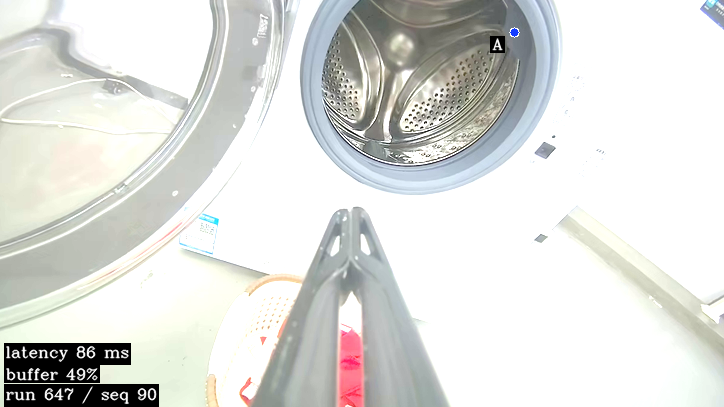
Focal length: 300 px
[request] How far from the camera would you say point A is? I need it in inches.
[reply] 15.0 in
